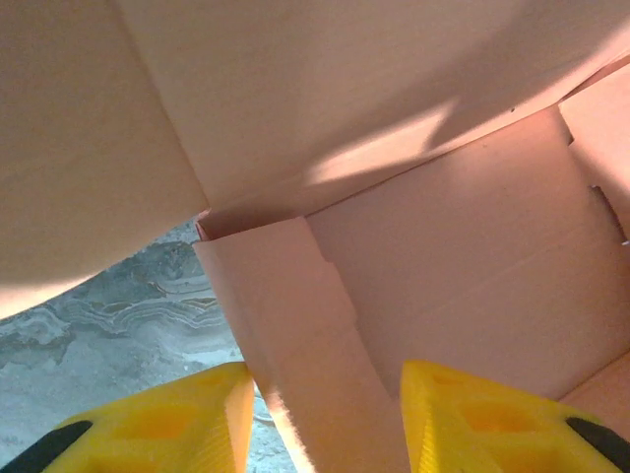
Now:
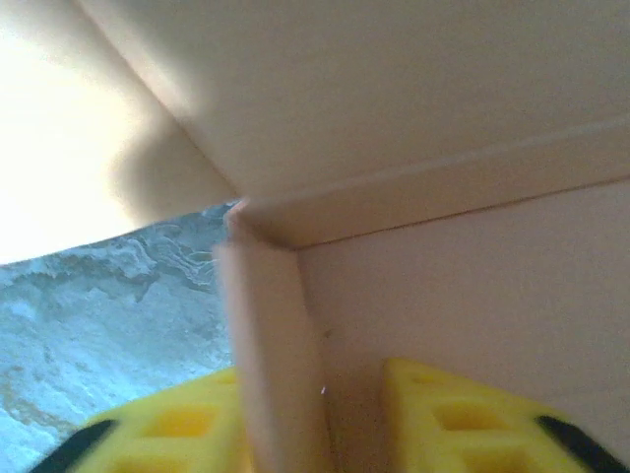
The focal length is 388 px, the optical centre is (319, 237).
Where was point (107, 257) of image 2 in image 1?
[16, 331]
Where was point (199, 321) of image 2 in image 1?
[124, 365]
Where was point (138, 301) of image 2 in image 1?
[58, 363]
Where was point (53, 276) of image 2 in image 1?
out of view
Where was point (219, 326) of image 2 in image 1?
[143, 364]
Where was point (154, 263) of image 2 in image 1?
[67, 325]
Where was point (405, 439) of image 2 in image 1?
on the gripper
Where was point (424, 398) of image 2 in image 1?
on the gripper
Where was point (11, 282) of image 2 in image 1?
out of view
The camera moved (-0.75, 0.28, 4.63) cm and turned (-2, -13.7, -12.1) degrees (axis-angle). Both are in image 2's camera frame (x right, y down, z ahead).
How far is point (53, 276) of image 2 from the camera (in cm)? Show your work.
In image 1: out of view, so can't triangulate
Estimated depth ≈ 21.9 cm
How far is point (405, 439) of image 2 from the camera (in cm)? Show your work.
In image 1: it moves with the camera, so can't triangulate
Estimated depth ≈ 6.3 cm
